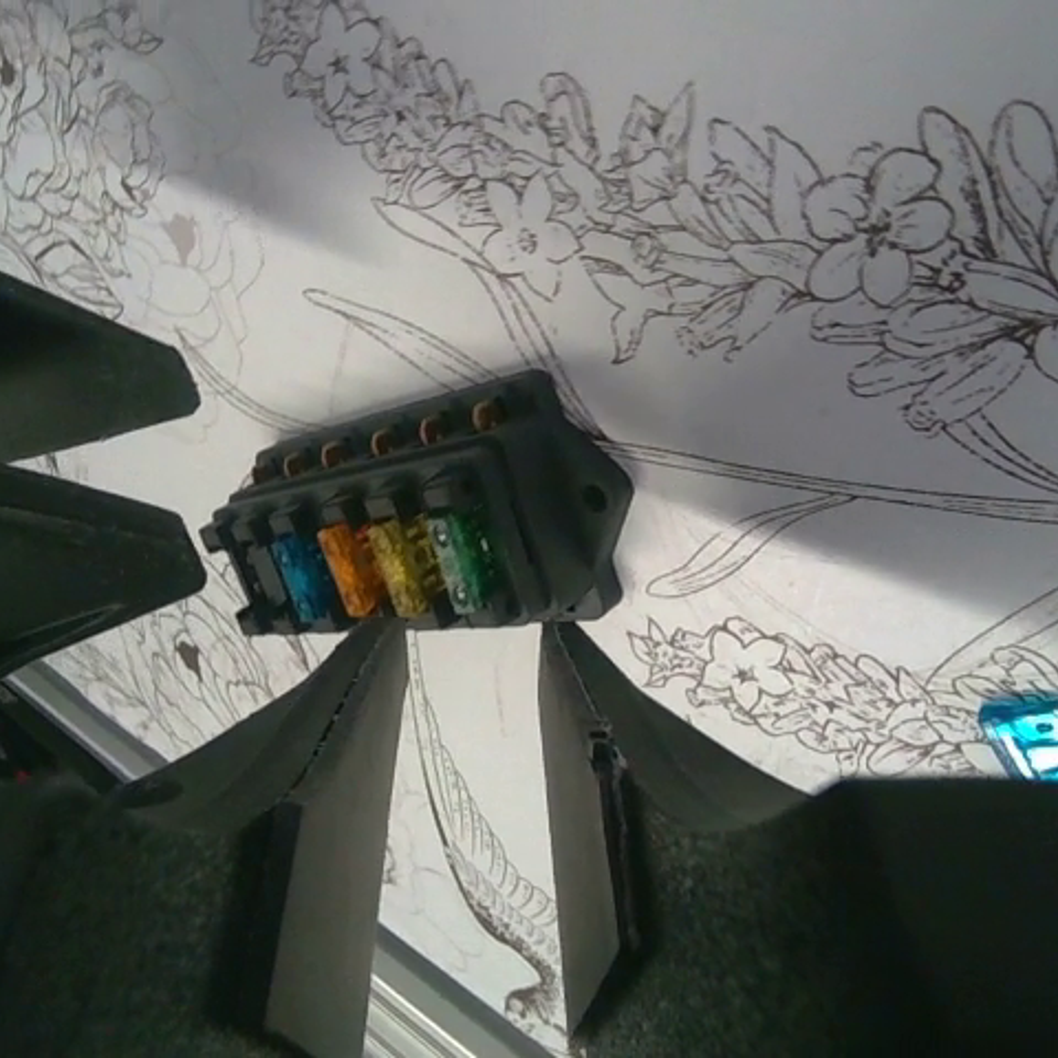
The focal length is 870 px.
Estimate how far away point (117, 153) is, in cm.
22.5
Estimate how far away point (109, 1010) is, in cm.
3.9
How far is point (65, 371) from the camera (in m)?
0.164
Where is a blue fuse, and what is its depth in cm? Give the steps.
Location: (307, 578)
Edges: (291, 535), (321, 616)
Size in pixels = √((321 - 291)² + (616 - 535)²) = 86 px
Physical size ≈ 1.9 cm
Depth = focal length · physical size / size in pixels = 870 · 1.9 / 86 = 19.2 cm
